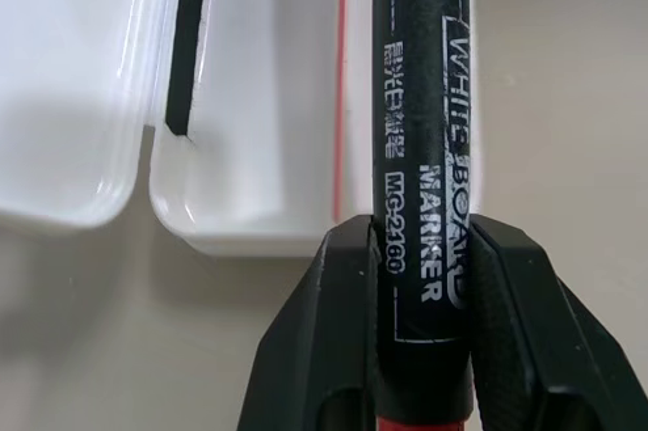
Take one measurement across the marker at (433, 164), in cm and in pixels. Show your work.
Real size ≈ 1.6 cm
Edges: (374, 164), (469, 164)
Apparent size = 469 - 374 = 95 px
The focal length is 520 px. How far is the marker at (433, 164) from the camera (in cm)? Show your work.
Distance from the camera = focal length × real size / apparent size = 520 × 1.6 / 95 = 8.8 cm
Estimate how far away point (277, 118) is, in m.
0.18
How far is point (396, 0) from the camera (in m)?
0.09
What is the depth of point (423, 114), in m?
0.09
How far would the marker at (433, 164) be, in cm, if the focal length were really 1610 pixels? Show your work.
Distance from the camera = focal length × real size / apparent size = 1610 × 1.6 / 95 = 27.1 cm
